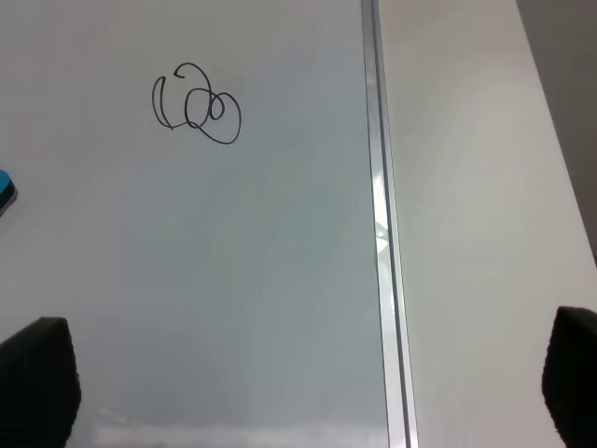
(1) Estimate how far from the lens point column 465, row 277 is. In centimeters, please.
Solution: 41 centimeters
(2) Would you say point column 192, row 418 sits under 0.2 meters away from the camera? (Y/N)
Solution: N
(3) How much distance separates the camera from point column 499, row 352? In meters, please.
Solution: 0.39 meters
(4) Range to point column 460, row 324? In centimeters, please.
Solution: 39 centimeters
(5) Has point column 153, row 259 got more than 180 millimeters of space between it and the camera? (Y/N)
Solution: Y
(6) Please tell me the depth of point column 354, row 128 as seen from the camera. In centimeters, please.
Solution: 47 centimeters
